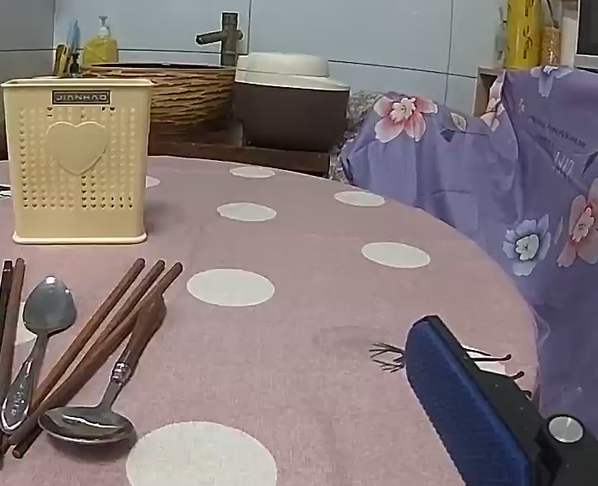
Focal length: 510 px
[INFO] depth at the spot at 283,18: 52.3 inches.
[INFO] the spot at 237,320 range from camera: 14.4 inches.
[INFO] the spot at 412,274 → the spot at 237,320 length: 7.4 inches.
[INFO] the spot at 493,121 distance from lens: 46.2 inches.
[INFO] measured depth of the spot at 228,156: 38.8 inches.
